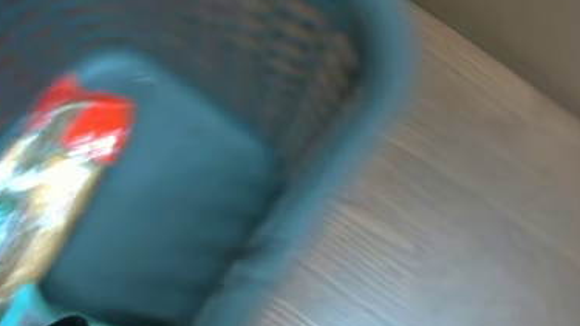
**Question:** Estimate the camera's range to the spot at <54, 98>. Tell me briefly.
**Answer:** About 18.7 inches.

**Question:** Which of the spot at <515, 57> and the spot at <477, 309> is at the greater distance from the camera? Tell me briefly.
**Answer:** The farther one is the spot at <515, 57>.

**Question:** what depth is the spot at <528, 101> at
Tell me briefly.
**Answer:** Somewhere near 23.0 inches.

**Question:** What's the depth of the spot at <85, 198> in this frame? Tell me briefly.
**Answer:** Maybe 18.3 inches.

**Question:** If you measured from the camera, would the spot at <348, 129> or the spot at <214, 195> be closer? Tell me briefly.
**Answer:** The spot at <348, 129> sits closer.

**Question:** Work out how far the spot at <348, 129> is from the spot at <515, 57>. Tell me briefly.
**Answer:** Around 17.0 inches.

